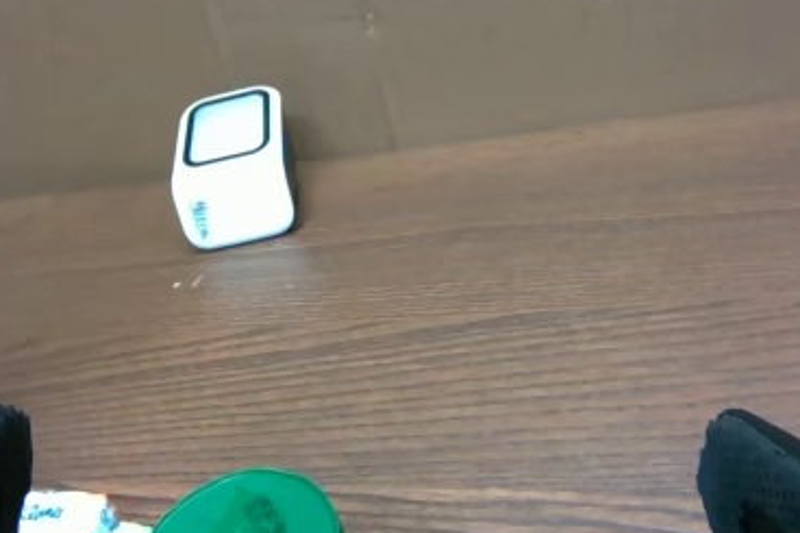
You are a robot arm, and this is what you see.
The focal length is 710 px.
State the up/down offset of the green-lidded jar from the gripper's pointing line in the gripper's own frame.
Down: 102 millimeters.

the depth at the green-lidded jar?
Approximately 201 millimeters.

Operator check: the green-lidded jar left or right of TCP?
Left.

